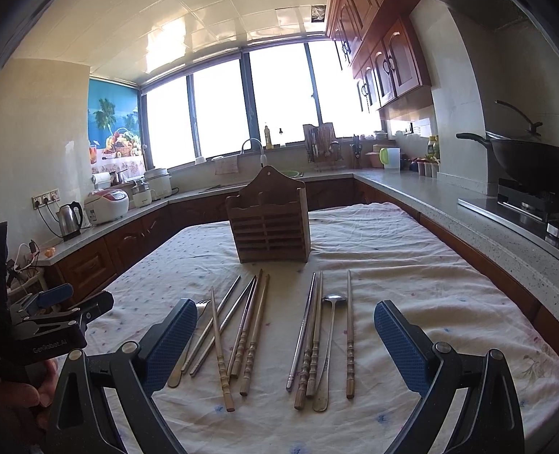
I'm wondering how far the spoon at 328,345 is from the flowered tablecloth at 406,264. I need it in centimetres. 21.9 centimetres
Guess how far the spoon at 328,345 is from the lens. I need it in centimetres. 21.2 centimetres
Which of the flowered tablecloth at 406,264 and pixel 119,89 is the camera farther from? Pixel 119,89
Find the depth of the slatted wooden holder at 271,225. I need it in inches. 16.3 inches
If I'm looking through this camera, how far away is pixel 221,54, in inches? 71.8 inches
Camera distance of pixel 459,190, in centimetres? 60.8 centimetres
